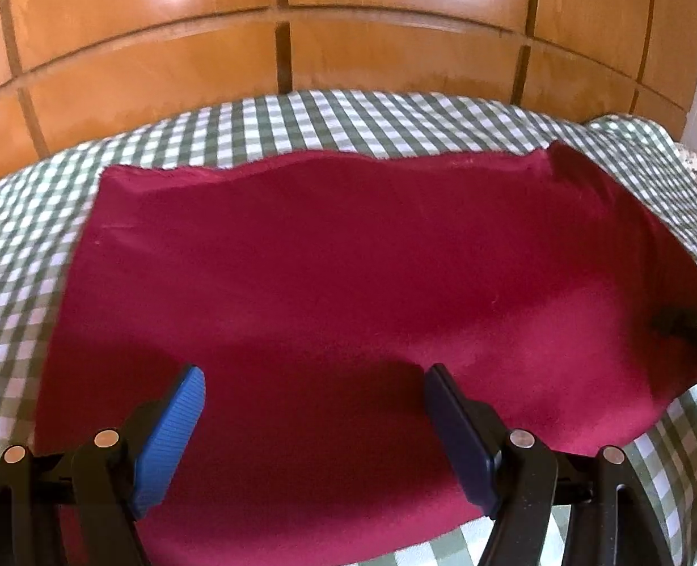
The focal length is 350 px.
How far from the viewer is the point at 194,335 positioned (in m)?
0.135

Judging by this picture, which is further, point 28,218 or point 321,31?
point 321,31

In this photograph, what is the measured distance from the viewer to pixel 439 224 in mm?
189

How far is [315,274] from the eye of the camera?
0.161 meters

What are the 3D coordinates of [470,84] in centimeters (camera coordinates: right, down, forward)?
(20.4, -31.4, 47.0)

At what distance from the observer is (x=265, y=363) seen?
5.07 inches

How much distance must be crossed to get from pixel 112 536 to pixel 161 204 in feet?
0.644

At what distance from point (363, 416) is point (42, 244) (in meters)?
0.307

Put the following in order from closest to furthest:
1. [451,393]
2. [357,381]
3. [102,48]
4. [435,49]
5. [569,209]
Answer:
1. [451,393]
2. [357,381]
3. [569,209]
4. [102,48]
5. [435,49]

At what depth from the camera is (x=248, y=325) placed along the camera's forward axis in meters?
0.140

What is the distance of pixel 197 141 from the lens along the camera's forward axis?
326mm

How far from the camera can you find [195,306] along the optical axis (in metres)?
0.145

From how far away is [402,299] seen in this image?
15.2cm

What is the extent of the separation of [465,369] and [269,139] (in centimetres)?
29.3

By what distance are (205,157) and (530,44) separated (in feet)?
1.787

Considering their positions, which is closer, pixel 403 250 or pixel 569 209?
pixel 403 250

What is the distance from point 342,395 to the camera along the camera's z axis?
0.404 feet

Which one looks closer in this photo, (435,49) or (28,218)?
(28,218)

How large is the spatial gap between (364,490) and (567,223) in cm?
20.4

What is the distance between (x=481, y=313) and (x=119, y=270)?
0.595 ft

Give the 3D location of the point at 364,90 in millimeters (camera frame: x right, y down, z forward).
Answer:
(29, -275, 447)

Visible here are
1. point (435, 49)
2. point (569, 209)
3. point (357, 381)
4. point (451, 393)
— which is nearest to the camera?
point (451, 393)

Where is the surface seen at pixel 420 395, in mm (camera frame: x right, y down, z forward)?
(27, 41, 123)
